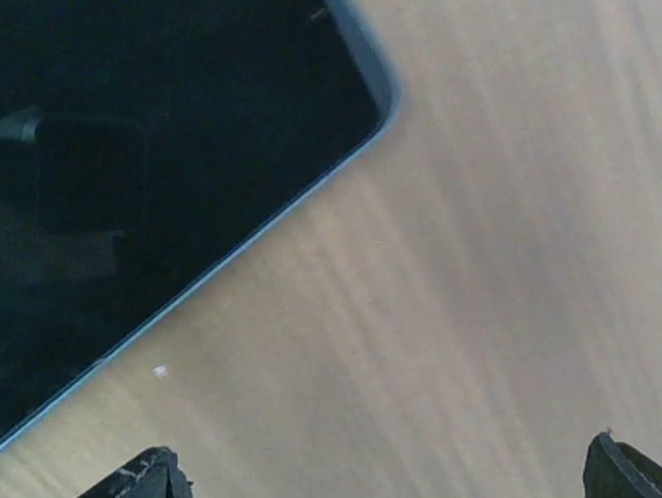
[request] how far away is the point at <43, 444> from the point at <255, 288>
Answer in centimeters. No need to be exact. Write numbers in words.
[reply] Five centimetres
[request] how far apart the point at <63, 385> and the point at <20, 142>
Answer in centimeters. No need to be exact. Write numbers in words.
[reply] Five centimetres
[request] The point at <409, 488> and the point at <71, 424>: distance? Answer in centimeters. No need to be exact. Write numbers in words.
[reply] Nine centimetres
[request] From the camera, how far is the point at <63, 385>? Answer in centimeters. No need to be exact. Write numbers in words.
[reply] Thirteen centimetres
[request] So how far away from us is the point at <409, 488> in this picture? Answer in centimeters. No need to be exact. Write numbers in words.
[reply] Seventeen centimetres
[request] How do the point at <255, 288> and the point at <20, 142> compare, which is closer to the camera?
[reply] The point at <20, 142>
[request] Estimate how far from the lens the point at <250, 89> is. Answer in centimeters. No need to be exact. Write numbers in words.
[reply] Fourteen centimetres
